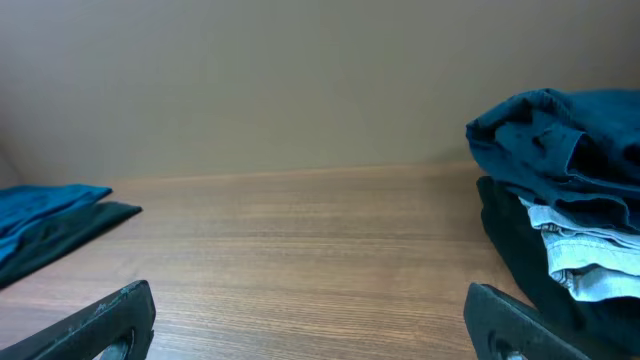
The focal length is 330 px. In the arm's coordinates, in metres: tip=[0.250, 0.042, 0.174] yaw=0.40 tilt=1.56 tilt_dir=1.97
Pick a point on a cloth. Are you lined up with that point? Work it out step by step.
Cloth: pixel (554, 141)
Spot straight below the gripper: below the image
Error right in the image ≈ 0.209 m
Error up in the image ≈ 0.208 m
Image right, in the arm's axes = (cos(yaw), sin(yaw)) = (cos(0.40), sin(0.40)) = (0.921, 0.389)
Image up, in the arm's axes = (-sin(yaw), cos(yaw)) = (-0.389, 0.921)
Move = error right · image right + error up · image up = 0.209 · (0.921, 0.389) + 0.208 · (-0.389, 0.921) = (0.112, 0.273) m
Goal = tip + move = (0.250, 0.042) + (0.112, 0.273) = (0.362, 0.315) m
Distance to move = √(0.112² + 0.273²) = 0.295 m
Lined up (within 0.02 m)? 0.295 ≥ 0.02, so no
